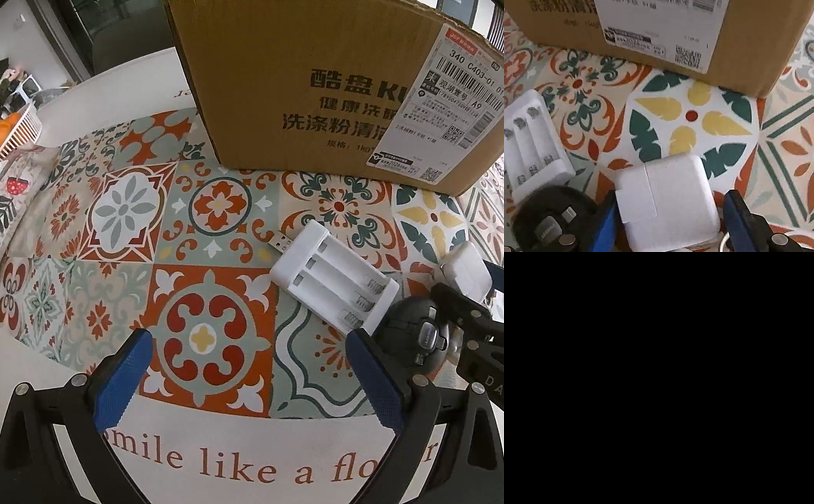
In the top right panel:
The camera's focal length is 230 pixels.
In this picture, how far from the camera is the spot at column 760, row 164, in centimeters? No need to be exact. 13 cm
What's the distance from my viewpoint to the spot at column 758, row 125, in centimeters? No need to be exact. 14 cm
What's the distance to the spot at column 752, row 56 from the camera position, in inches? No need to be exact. 4 in
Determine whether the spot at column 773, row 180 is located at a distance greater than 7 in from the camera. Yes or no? No
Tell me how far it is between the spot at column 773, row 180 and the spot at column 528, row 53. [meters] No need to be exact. 0.24 m
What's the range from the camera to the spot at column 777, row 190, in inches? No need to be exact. 5 in
